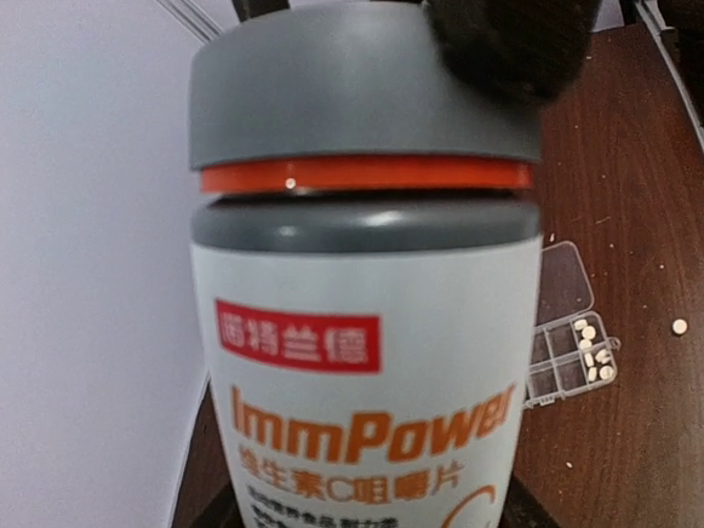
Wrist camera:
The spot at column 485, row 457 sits 5.2 centimetres from the camera.
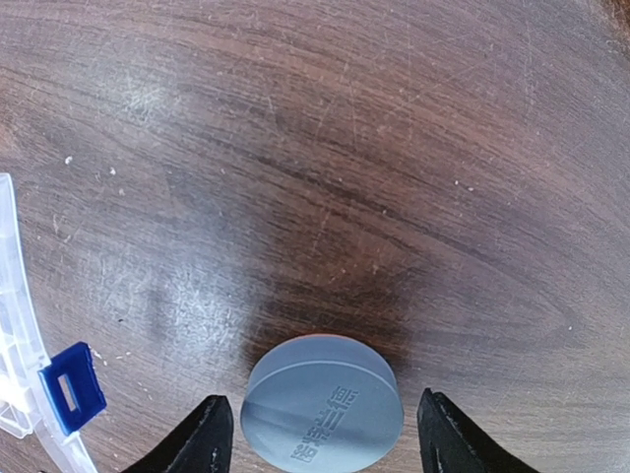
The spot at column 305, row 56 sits 8.9 centimetres from the camera.
